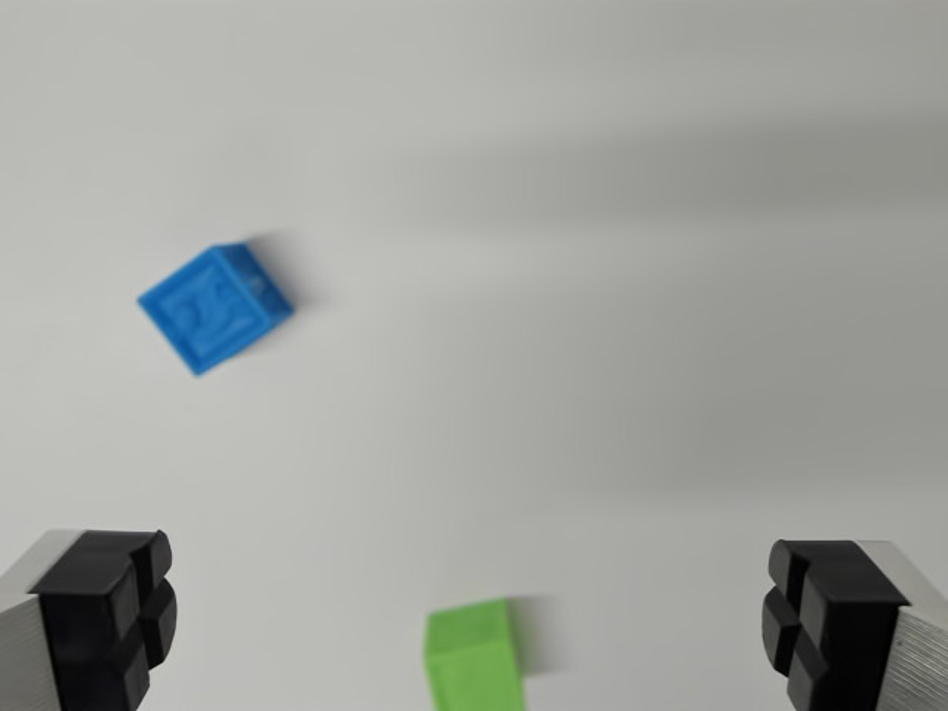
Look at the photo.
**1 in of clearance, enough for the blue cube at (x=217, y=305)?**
no

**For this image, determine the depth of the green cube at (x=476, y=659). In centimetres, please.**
45.1

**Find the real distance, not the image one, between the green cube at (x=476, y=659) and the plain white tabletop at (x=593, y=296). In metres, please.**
0.231

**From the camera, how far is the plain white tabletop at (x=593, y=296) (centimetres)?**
46.5

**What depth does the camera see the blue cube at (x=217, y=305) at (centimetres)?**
41.9

